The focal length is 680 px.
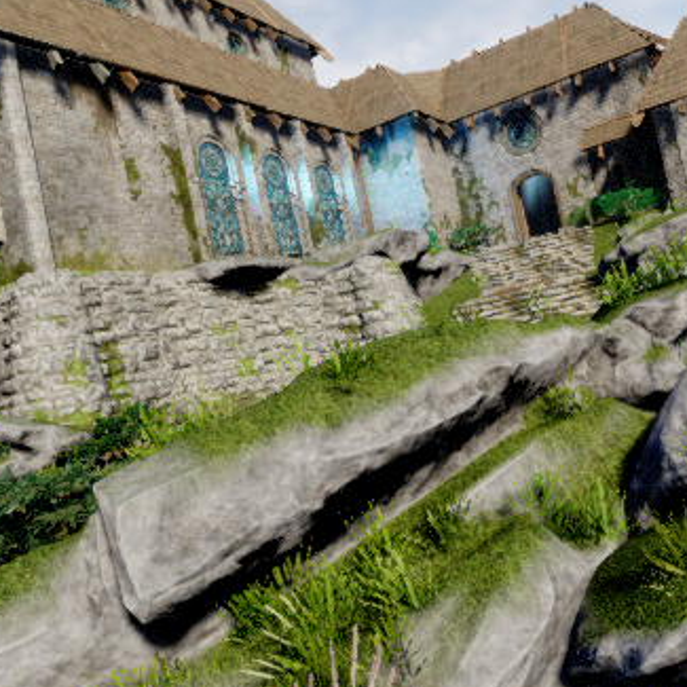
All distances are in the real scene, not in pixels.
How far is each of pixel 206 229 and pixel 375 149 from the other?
34.8ft

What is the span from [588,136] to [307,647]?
2398 centimetres

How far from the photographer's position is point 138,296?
18030 millimetres

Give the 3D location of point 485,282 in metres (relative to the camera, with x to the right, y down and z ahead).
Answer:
(5.03, -2.20, 23.26)

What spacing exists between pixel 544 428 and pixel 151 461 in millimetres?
5014

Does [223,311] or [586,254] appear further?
[586,254]

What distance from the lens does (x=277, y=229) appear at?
24.1 m

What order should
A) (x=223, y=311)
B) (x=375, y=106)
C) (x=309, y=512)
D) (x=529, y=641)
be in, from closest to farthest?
(x=529, y=641) < (x=309, y=512) < (x=223, y=311) < (x=375, y=106)

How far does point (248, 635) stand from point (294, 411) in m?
2.47

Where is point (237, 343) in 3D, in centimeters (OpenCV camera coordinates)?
(-286, -6, 1925)

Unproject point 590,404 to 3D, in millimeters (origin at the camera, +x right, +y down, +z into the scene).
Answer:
(3532, 851, 9350)

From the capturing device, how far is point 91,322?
16.7m

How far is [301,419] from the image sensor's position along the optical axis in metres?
7.89

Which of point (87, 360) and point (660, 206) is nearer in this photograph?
point (87, 360)

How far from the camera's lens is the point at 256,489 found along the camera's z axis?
7.53 meters

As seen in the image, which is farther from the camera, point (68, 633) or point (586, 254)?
point (586, 254)

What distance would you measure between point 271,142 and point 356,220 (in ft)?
16.4

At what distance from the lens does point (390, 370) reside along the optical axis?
8631mm

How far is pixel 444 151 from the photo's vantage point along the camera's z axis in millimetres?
29422

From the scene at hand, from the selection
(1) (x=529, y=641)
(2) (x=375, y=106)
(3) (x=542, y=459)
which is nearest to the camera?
(1) (x=529, y=641)

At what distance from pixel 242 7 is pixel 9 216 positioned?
1710 centimetres

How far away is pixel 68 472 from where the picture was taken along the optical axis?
30.1 feet

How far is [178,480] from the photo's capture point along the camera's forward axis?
7.57m
